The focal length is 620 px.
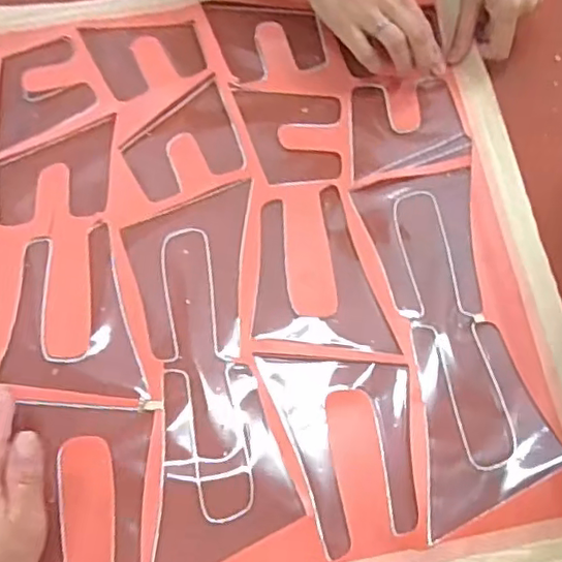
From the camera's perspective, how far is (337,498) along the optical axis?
43.2 cm

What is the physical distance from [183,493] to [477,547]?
211 millimetres

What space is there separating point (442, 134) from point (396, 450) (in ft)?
0.934

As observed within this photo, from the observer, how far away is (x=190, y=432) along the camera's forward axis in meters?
0.466

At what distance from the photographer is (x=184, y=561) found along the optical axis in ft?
1.406

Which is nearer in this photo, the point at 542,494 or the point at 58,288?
the point at 542,494

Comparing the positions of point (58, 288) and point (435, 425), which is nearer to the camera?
point (435, 425)

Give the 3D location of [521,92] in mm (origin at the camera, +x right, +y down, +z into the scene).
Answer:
(221, -172, 560)

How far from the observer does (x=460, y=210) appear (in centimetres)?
51.6

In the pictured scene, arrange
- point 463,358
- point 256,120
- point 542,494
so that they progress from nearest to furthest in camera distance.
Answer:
point 542,494 < point 463,358 < point 256,120

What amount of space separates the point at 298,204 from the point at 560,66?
0.283m

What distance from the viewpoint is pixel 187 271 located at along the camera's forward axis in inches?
20.65

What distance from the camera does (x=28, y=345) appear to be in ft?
1.681

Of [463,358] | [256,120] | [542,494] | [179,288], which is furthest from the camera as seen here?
[256,120]

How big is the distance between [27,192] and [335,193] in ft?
0.864

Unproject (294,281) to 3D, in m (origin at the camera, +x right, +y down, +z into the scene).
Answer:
(0.013, 0.002, 0.507)

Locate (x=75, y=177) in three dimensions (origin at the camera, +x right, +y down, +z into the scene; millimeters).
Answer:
(-173, -87, 572)

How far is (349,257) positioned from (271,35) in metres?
0.242

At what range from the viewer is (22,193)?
1.876 ft

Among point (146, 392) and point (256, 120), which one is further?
point (256, 120)

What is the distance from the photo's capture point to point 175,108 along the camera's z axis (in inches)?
23.38

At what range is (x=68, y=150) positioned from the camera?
585 mm

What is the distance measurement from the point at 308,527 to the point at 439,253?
0.784 feet
